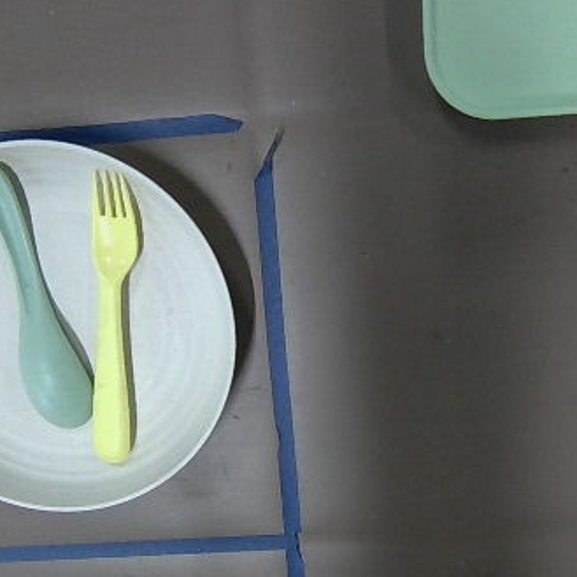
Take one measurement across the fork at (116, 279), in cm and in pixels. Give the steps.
True size ≈ 15.9 cm
Opposite edges: (116, 172), (116, 462)
Size in pixels = 462 − 172 = 290 px
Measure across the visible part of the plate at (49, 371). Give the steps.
True size ≈ 20.4 cm
Opposite edges: (49, 142), (49, 509)
Size in pixels = 509 − 142 = 367 px
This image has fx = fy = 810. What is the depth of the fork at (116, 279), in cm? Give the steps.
Depth = focal length × true size ÷ size in pixels = 810 × 15.9 ÷ 290 = 44.4 cm
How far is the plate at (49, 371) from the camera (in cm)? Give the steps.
Depth = focal length × true size ÷ size in pixels = 810 × 20.4 ÷ 367 = 45.0 cm
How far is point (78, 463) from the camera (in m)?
0.468
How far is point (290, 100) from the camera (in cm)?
41.6
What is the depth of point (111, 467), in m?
0.465
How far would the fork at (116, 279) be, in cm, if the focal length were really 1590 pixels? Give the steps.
Depth = focal length × true size ÷ size in pixels = 1590 × 15.9 ÷ 290 = 87.2 cm
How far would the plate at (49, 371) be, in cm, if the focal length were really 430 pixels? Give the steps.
Depth = focal length × true size ÷ size in pixels = 430 × 20.4 ÷ 367 = 23.9 cm
